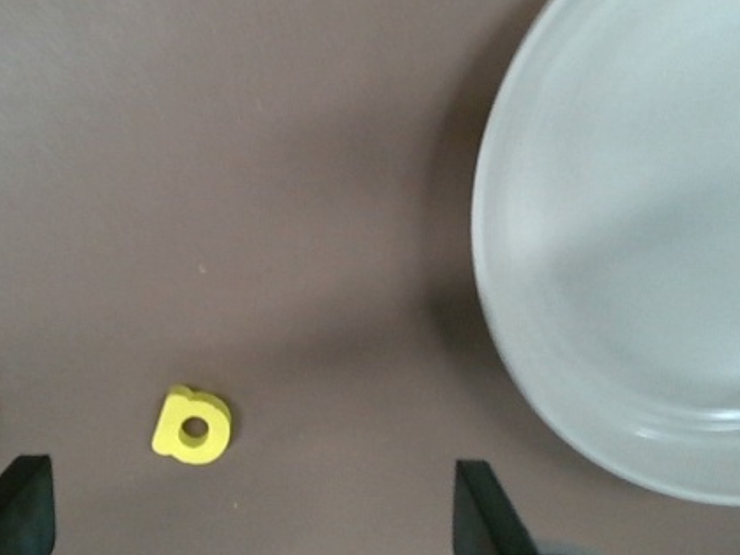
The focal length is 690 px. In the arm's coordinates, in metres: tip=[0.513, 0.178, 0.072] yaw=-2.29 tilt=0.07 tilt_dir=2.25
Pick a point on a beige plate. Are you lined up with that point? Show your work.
Beige plate: pixel (689, 207)
Going straight down, the gripper lands at: (273, 360)
Gap right in the image ≈ 0.137 m
Gap up in the image ≈ 0.053 m
Image right, in the arm's axes = (cos(yaw), sin(yaw)) = (cos(-2.29), sin(-2.29)) = (-0.659, -0.752)
Image up, in the arm's axes = (-sin(yaw), cos(yaw)) = (0.752, -0.659)
Move = gap right × image right + gap up × image up = 0.137 × (-0.659, -0.752) + 0.053 × (0.752, -0.659) = (-0.050, -0.138) m
Target = tip + move = (0.513, 0.178) + (-0.050, -0.138) = (0.463, 0.040) m
Length of the move = √((-0.050)² + (-0.138)²) = 0.147 m
Lined up (within 0.02 m)? 0.147 ≥ 0.02, so no
